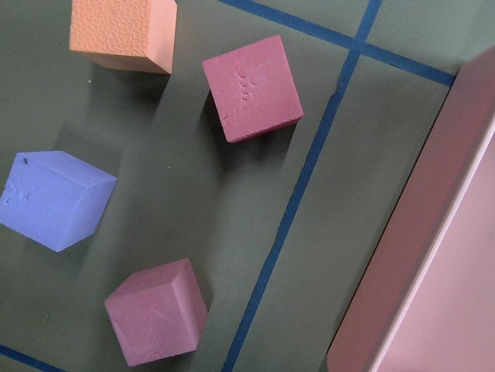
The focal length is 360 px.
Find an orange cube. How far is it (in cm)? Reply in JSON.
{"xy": [121, 34], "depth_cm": 26.0}
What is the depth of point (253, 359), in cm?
34.4
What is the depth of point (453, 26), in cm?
30.0
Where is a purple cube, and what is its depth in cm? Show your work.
Position in the image: (56, 195)
Opposite edges: (8, 177), (99, 220)
Size in pixels = sqrt((99 - 8)^2 + (220 - 177)^2) = 101 px
True size ≈ 8.1 cm
Depth = focal length * true size / size in pixels = 360 * 8.1 / 101 = 28.9 cm
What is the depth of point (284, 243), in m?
0.330
